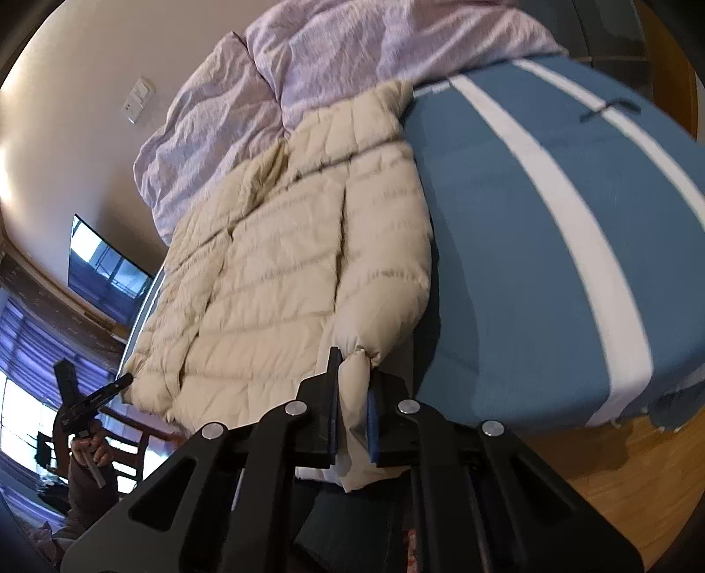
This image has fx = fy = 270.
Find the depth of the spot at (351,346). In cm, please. Relative to the camera, the spot at (351,346) sits at a depth of 10.7 centimeters.
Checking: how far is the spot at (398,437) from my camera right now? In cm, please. The depth of the spot at (398,437) is 7.0 centimeters.
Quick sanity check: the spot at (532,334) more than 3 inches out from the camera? yes
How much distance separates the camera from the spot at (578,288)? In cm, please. The spot at (578,288) has a depth from the camera of 10.6 centimeters.
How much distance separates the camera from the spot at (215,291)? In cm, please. The estimated depth of the spot at (215,291) from the camera is 27.0 centimeters.
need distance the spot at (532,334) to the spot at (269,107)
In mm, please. The straight-line distance between the spot at (532,334) and the spot at (269,107) is 651 millimeters.
